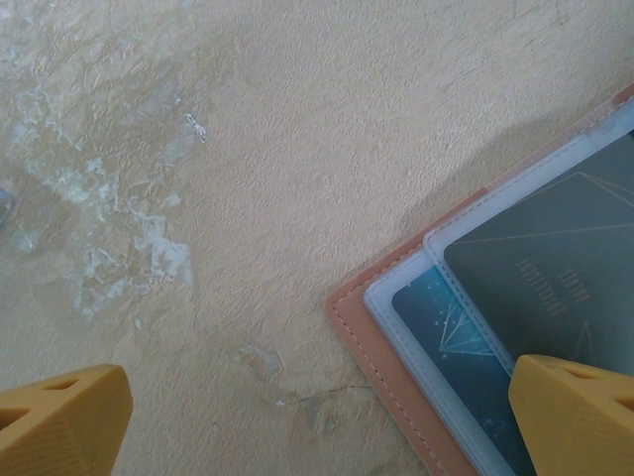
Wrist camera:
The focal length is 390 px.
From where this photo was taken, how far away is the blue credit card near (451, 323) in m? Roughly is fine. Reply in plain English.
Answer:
Roughly 0.10 metres.
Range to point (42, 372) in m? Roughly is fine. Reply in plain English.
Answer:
The camera is 0.12 metres from point (42, 372).
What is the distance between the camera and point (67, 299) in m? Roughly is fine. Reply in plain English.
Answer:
Approximately 0.12 metres.
